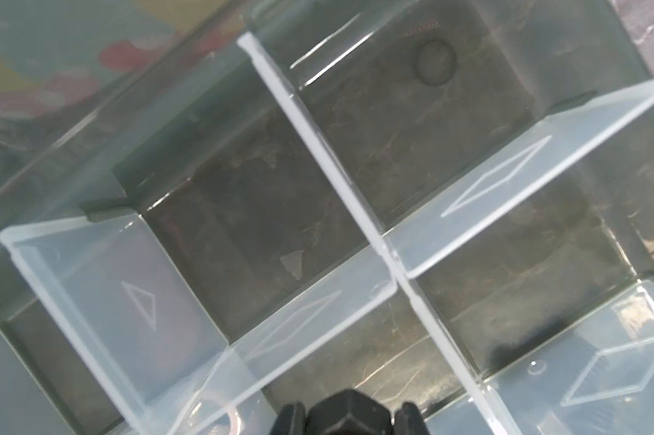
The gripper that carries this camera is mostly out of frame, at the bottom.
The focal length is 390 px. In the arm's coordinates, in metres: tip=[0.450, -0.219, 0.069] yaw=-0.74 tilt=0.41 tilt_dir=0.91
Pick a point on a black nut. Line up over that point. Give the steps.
Black nut: at (349, 430)
Spot straight below the gripper: (344, 431)
Gap right in the image: about 0.002 m
Gap up in the image: about 0.007 m
Image right, in the arm's axes = (cos(yaw), sin(yaw)) = (cos(-0.74), sin(-0.74)) = (0.738, -0.674)
Image up, in the arm's axes = (-sin(yaw), cos(yaw)) = (0.674, 0.738)
Move = gap right * image right + gap up * image up = 0.002 * (0.738, -0.674) + 0.007 * (0.674, 0.738) = (0.006, 0.004) m
New position = tip + move = (0.450, -0.219) + (0.006, 0.004) = (0.456, -0.215) m
Length of the move = sqrt(0.006^2 + 0.004^2) = 0.007 m
Lined up to begin with (within 0.02 m)? 0.007 < 0.02, so yes
